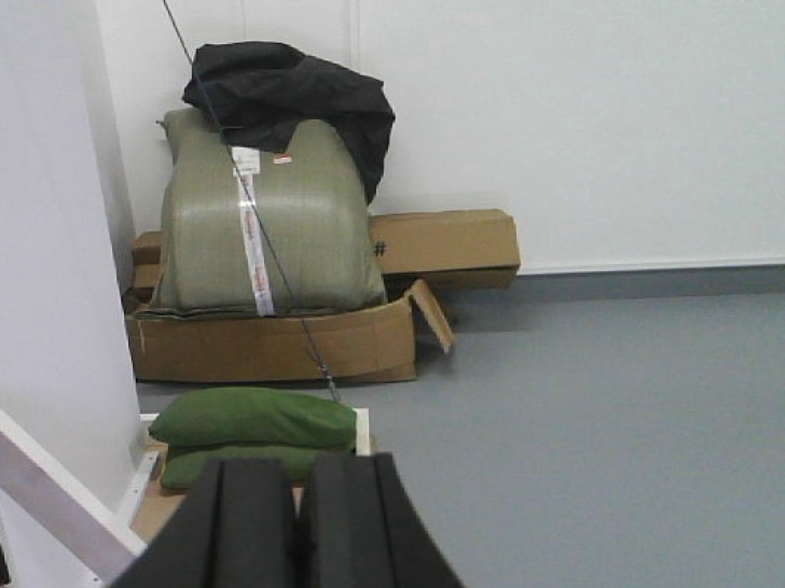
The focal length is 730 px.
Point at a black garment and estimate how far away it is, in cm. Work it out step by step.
Location: (264, 87)
Endpoints: (193, 66), (387, 146)
Apparent span = √((387 - 193)² + (146 - 66)²) = 210 px
Physical span ≈ 59.7 cm
Depth = focal length · physical span / apparent span = 730 · 59.7 / 210 = 207.5 cm
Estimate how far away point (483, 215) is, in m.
2.241
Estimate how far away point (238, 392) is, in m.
1.630
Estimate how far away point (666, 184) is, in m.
2.319
